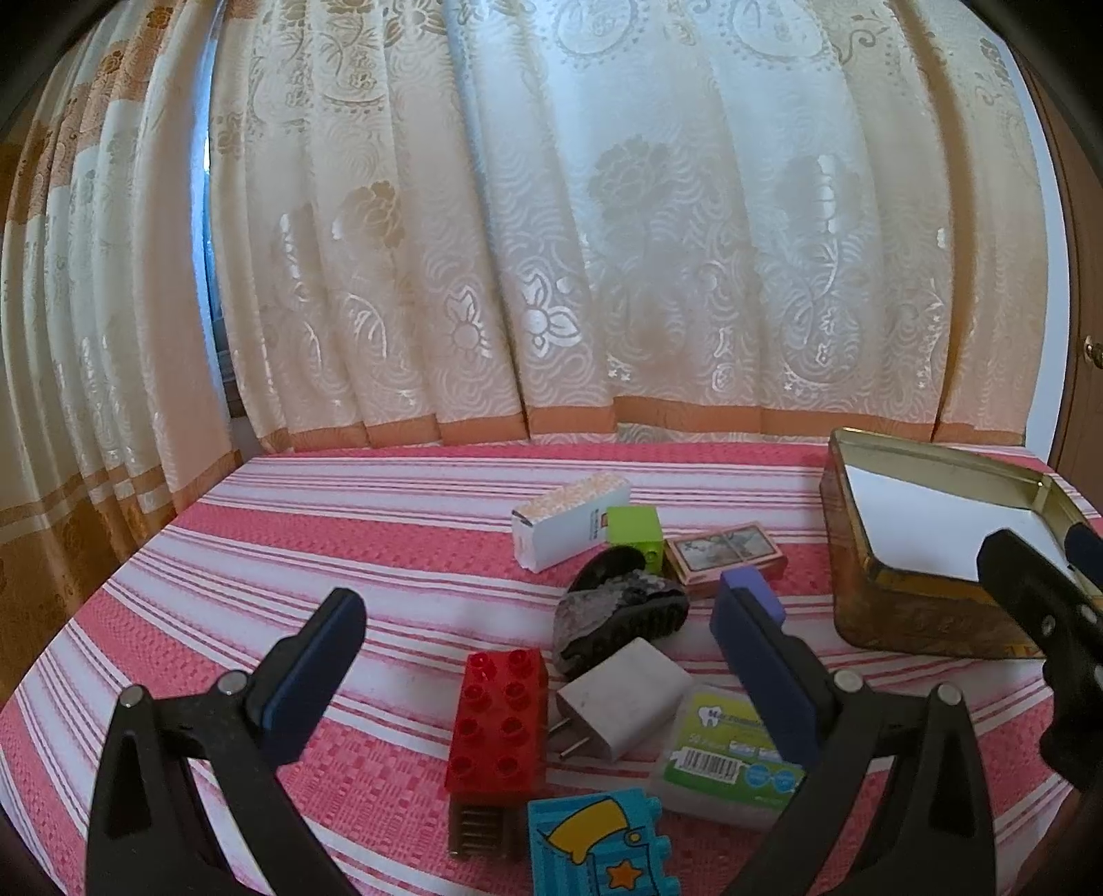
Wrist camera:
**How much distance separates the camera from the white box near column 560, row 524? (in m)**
The distance from the camera to the white box near column 560, row 524 is 0.249 m.

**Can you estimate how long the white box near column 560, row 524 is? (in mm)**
The estimated length of the white box near column 560, row 524 is 82 mm.

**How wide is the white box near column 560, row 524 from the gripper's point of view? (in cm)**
To grasp the white box near column 560, row 524, the gripper must open about 4.4 cm.

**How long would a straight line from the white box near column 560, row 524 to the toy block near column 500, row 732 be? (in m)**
A string stretched from the white box near column 560, row 524 to the toy block near column 500, row 732 would measure 0.140 m.

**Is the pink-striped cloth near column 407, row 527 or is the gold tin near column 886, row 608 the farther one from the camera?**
Of the pink-striped cloth near column 407, row 527 and the gold tin near column 886, row 608, the one sitting further away is the pink-striped cloth.

